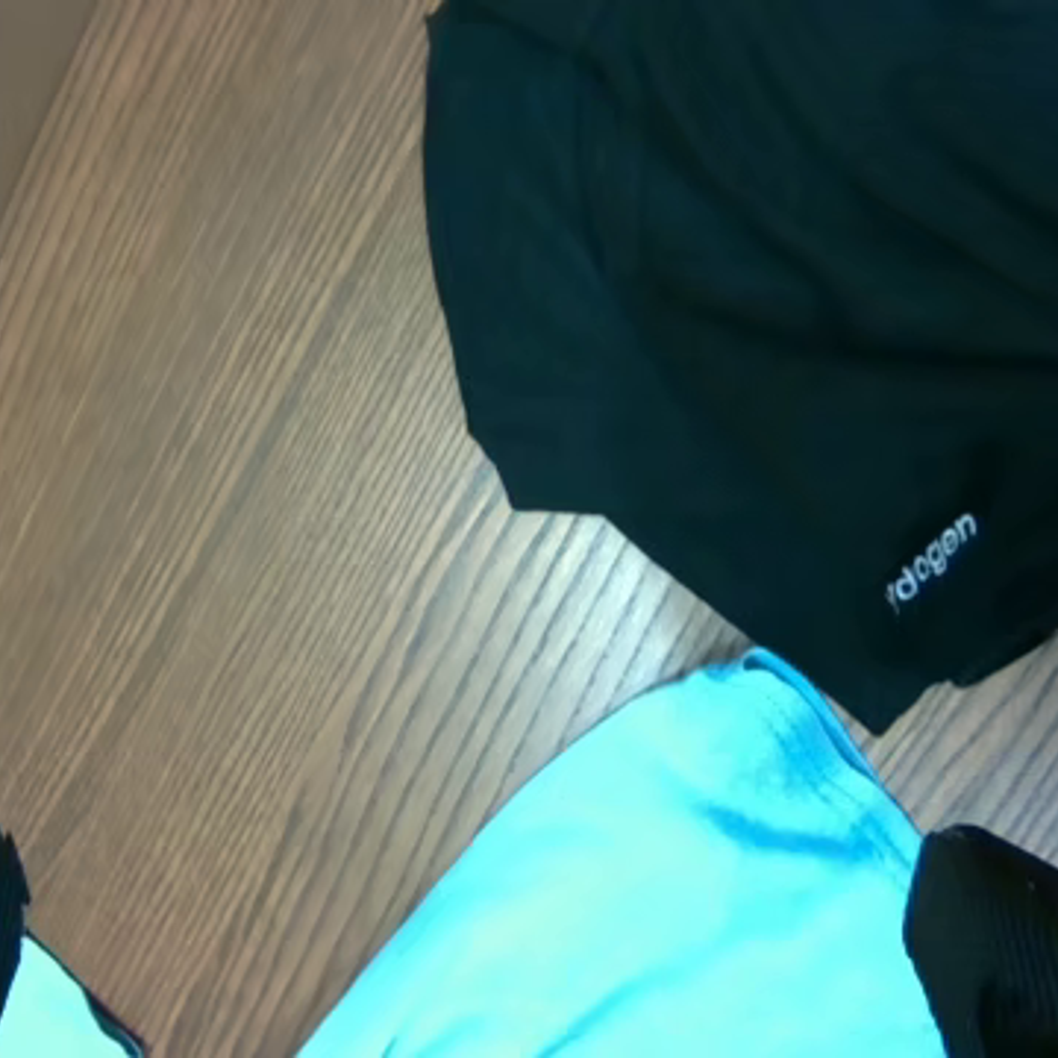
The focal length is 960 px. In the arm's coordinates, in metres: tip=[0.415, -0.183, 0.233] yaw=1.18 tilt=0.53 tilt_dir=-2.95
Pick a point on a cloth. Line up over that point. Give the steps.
Cloth: pixel (659, 915)
Where the gripper would land: (686, 635)
Gap right in the picture ≈ -0.008 m
Gap up in the picture ≈ -0.094 m
Picture right, in the arm's axes = (cos(yaw), sin(yaw)) = (cos(1.18), sin(1.18)) = (0.381, 0.925)
Picture up, in the arm's axes = (-sin(yaw), cos(yaw)) = (-0.925, 0.381)
Move = gap right × picture right + gap up × picture up = -0.008 × (0.381, 0.925) + (-0.094) × (-0.925, 0.381) = (0.084, -0.043) m
Goal = tip + move = (0.415, -0.183) + (0.084, -0.043) = (0.499, -0.226) m
Distance to move = √(0.084² + (-0.043)²) = 0.094 m
Already lined up (within 0.02 m)? 0.094 ≥ 0.02, so no
